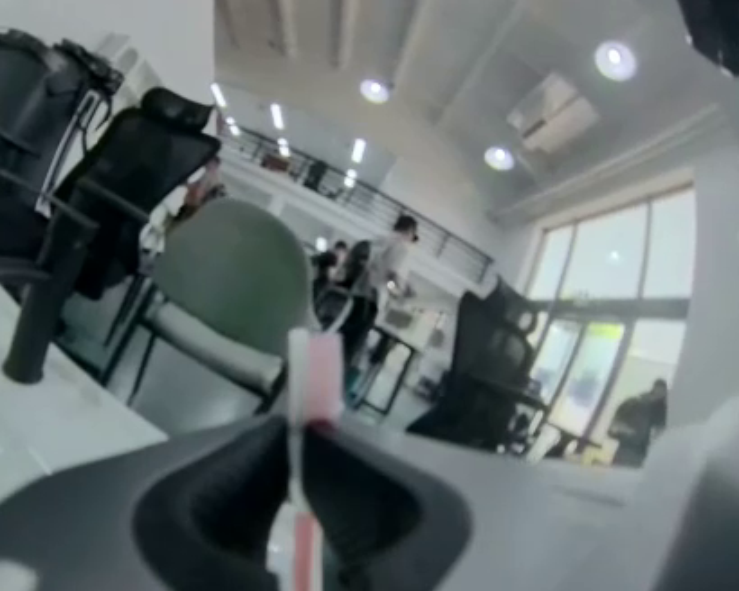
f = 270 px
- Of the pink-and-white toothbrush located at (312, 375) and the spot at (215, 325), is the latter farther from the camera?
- yep
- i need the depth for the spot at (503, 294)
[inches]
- 44.7 in from the camera.
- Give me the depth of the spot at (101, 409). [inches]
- The depth is 6.9 in.
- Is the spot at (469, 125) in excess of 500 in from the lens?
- nope
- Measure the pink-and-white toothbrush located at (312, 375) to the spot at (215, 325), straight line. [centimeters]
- They're about 49.9 cm apart.
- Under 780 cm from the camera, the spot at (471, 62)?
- yep
